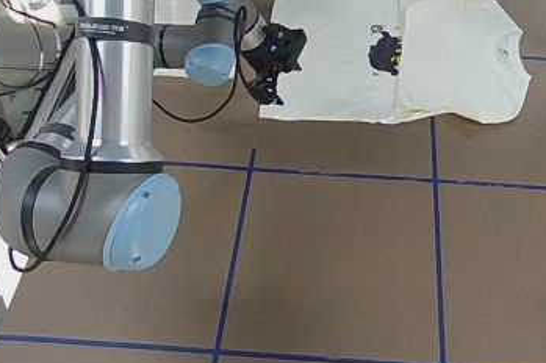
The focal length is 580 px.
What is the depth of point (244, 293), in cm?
108.8
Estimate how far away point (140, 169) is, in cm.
65.5
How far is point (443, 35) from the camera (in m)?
1.500
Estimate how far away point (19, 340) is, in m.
1.031
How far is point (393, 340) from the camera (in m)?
1.035
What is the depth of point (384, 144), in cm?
129.6
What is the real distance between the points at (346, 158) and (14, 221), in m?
0.736
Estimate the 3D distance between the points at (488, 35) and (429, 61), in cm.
19.4
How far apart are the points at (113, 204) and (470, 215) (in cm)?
76.6
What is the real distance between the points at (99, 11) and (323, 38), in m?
0.920
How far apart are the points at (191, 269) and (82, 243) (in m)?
0.476
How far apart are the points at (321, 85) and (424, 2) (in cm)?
40.0
